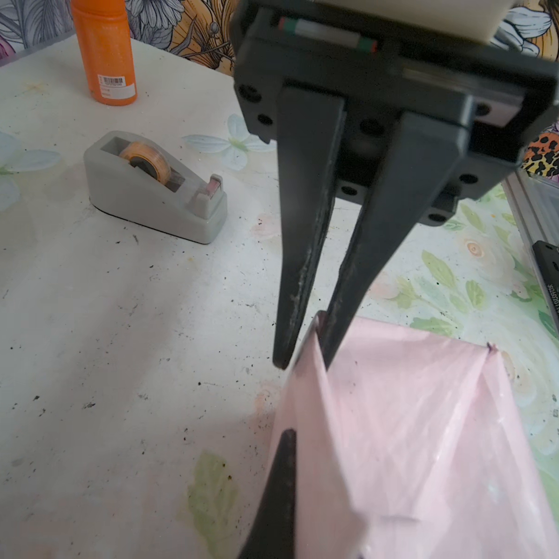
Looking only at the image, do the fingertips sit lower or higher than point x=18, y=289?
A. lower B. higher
A
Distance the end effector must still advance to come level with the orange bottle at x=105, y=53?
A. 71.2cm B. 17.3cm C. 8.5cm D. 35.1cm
D
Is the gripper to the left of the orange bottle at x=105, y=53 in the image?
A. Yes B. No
B
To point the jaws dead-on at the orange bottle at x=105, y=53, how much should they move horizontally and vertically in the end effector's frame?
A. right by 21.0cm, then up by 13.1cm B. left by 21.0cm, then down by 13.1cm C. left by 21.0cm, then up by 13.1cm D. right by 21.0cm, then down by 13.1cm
C
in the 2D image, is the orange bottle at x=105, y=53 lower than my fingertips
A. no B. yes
A
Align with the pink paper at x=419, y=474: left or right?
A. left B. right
B
